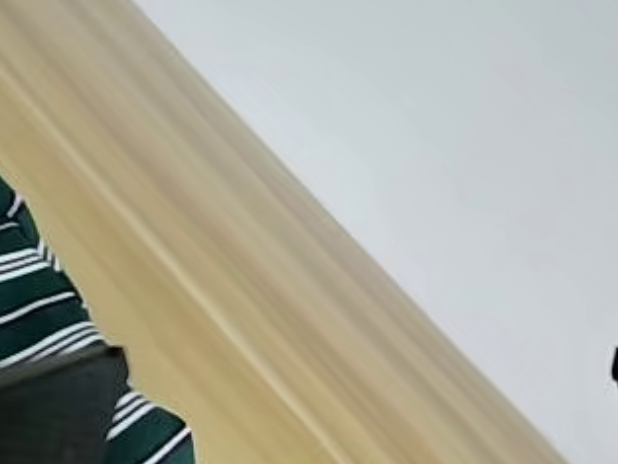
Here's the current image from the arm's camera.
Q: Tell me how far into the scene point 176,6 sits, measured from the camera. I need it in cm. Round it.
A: Around 68 cm.
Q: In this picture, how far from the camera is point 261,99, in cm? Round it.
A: Approximately 66 cm.
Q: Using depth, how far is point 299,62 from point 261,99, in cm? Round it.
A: It comes to 6 cm.
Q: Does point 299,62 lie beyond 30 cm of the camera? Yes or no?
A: Yes.
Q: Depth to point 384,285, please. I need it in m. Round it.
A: The depth is 0.60 m.
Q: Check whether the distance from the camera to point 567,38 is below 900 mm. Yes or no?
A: Yes.
